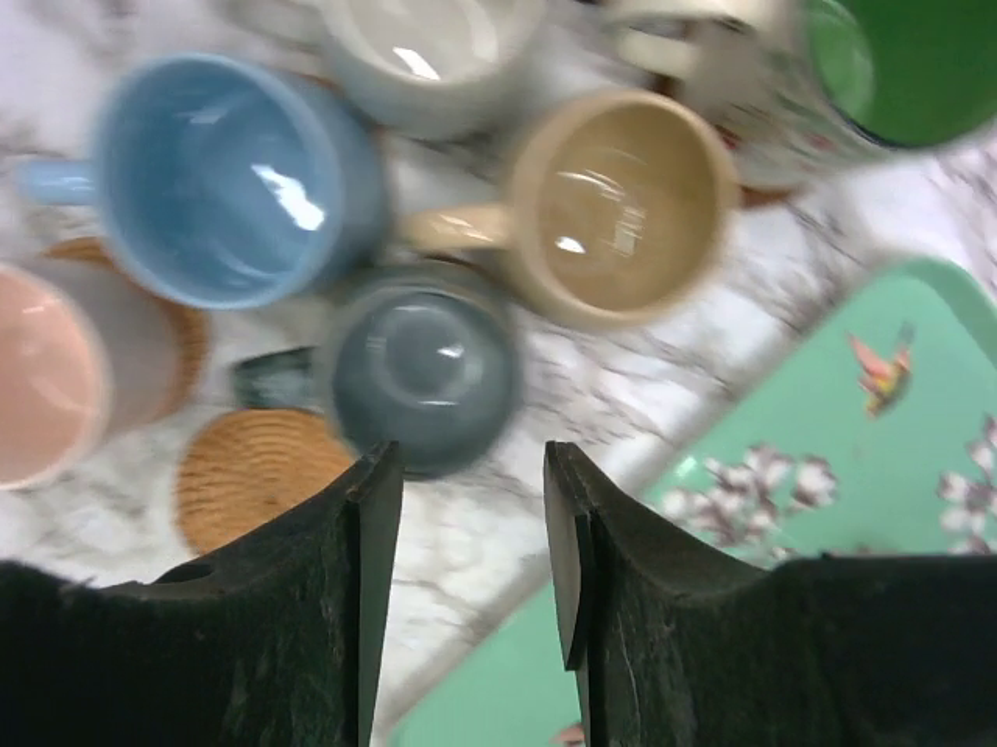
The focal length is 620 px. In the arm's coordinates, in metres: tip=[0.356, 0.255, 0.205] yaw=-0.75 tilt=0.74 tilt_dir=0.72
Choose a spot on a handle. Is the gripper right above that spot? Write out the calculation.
Handle: at (50, 182)
Where the gripper would land: (454, 380)
Error right in the image ≈ -0.151 m
Error up in the image ≈ 0.079 m
Image right, in the arm's axes = (cos(yaw), sin(yaw)) = (cos(-0.75), sin(-0.75)) = (0.732, -0.682)
Image up, in the arm's axes = (-sin(yaw), cos(yaw)) = (0.682, 0.732)
Move = error right · image right + error up · image up = -0.151 · (0.732, -0.682) + 0.079 · (0.682, 0.732) = (-0.057, 0.161) m
Goal = tip + move = (0.356, 0.255) + (-0.057, 0.161) = (0.299, 0.416) m
Length of the move = √((-0.057)² + 0.161²) = 0.171 m
Lined up (within 0.02 m)? 0.171 ≥ 0.02, so no
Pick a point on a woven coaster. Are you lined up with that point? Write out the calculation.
Woven coaster: at (257, 462)
Where the gripper would land: (454, 380)
Error right in the image ≈ -0.103 m
Error up in the image ≈ -0.052 m
Image right, in the arm's axes = (cos(yaw), sin(yaw)) = (cos(-0.75), sin(-0.75)) = (0.732, -0.682)
Image up, in the arm's axes = (-sin(yaw), cos(yaw)) = (0.682, 0.732)
Move = error right · image right + error up · image up = -0.103 · (0.732, -0.682) + (-0.052) · (0.682, 0.732) = (-0.111, 0.032) m
Goal = tip + move = (0.356, 0.255) + (-0.111, 0.032) = (0.245, 0.287) m
Length of the move = √((-0.111)² + 0.032²) = 0.116 m
Lined up (within 0.02 m)? 0.116 ≥ 0.02, so no
